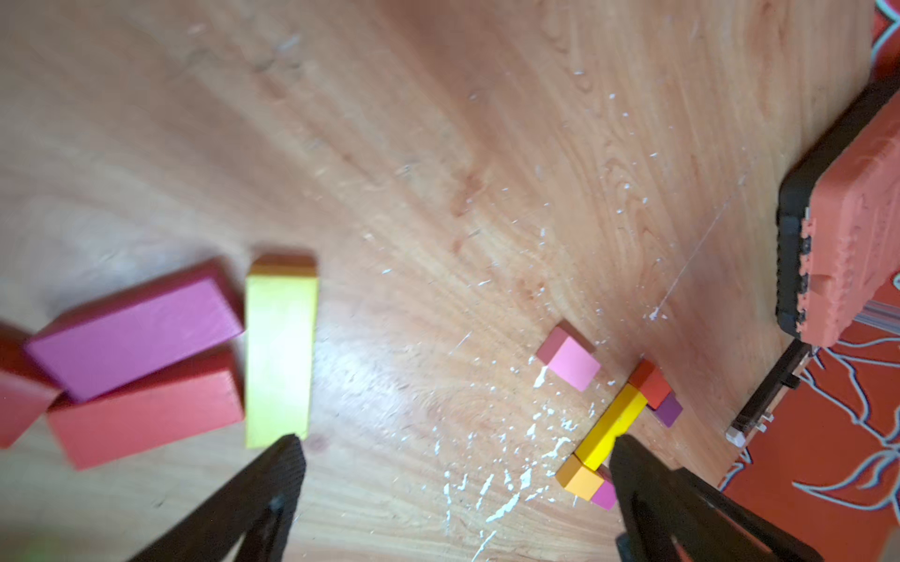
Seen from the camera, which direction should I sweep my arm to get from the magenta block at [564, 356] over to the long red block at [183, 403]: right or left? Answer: Left.
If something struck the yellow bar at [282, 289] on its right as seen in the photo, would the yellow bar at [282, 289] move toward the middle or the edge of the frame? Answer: The edge.
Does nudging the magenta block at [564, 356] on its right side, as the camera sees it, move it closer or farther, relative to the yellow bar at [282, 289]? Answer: Closer.
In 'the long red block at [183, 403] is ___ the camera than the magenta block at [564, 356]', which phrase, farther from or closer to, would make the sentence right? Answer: Closer to.
